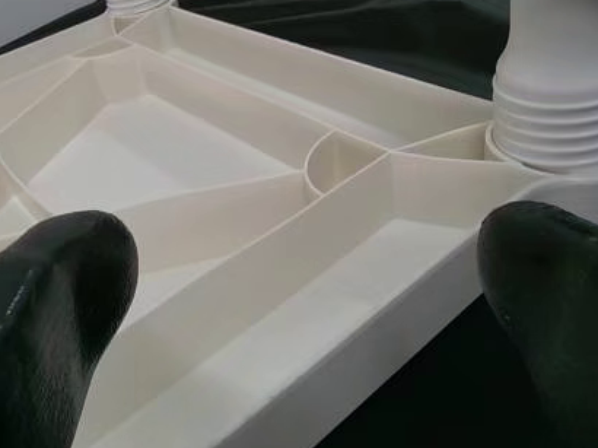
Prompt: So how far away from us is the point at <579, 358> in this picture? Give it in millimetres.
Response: Around 80 millimetres.

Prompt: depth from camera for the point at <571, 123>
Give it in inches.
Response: Its depth is about 7.7 inches.

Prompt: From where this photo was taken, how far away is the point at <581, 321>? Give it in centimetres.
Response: 7.9 centimetres from the camera.

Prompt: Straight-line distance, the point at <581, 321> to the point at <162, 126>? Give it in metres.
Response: Roughly 0.316 metres in a straight line.

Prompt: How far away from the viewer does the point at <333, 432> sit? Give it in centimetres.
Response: It's roughly 18.9 centimetres from the lens.

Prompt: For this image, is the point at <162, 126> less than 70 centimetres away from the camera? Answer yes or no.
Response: Yes.

